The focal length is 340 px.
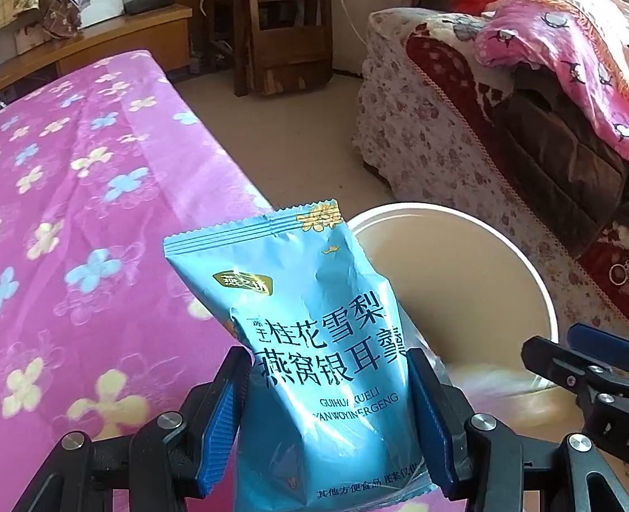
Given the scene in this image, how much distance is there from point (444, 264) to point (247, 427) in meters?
0.39

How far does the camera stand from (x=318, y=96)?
4.392ft

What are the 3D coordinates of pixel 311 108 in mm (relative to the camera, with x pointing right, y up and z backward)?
(-13, 576, -1260)

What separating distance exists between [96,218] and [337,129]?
1055 mm

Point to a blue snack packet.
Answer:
[314, 356]

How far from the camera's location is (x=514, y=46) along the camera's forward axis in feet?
1.30

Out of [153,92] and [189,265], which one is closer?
[189,265]

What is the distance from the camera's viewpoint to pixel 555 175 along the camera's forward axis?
0.43m

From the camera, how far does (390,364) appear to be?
0.10m

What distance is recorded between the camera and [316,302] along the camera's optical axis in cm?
12.0

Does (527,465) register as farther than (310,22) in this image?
No

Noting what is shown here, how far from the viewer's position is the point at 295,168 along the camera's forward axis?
100.8 centimetres

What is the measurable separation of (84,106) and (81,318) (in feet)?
1.17

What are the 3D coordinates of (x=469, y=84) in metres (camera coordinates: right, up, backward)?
(0.289, 0.329, -0.544)

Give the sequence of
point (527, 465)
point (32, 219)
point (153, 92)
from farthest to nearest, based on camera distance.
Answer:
1. point (153, 92)
2. point (32, 219)
3. point (527, 465)

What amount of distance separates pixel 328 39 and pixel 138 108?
1174 millimetres

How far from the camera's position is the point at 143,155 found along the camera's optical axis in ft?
0.94

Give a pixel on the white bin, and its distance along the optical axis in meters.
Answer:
(526, 267), 0.348 meters

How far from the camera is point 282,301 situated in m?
0.12

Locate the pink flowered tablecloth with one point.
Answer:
(24, 244)
